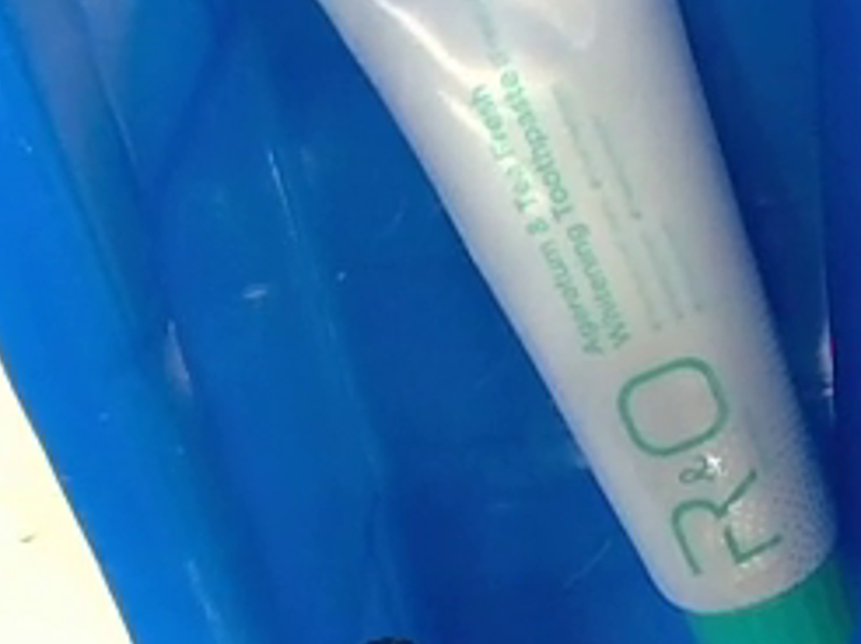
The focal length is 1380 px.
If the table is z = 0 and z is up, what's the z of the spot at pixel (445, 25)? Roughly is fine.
2 cm
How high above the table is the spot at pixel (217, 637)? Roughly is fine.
8 cm
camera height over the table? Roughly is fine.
20 cm
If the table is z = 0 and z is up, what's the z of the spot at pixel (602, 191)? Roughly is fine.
3 cm
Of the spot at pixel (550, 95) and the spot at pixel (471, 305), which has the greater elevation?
the spot at pixel (550, 95)
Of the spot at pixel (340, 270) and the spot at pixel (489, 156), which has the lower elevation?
the spot at pixel (340, 270)
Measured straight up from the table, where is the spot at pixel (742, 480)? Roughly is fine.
3 cm
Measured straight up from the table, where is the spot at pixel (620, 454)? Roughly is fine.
3 cm
